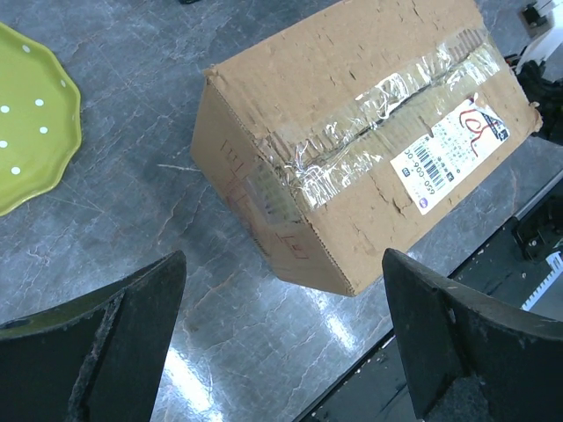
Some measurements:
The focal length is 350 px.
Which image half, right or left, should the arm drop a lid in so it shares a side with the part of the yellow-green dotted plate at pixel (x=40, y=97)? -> Left
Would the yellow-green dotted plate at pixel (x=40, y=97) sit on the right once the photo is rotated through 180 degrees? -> Yes
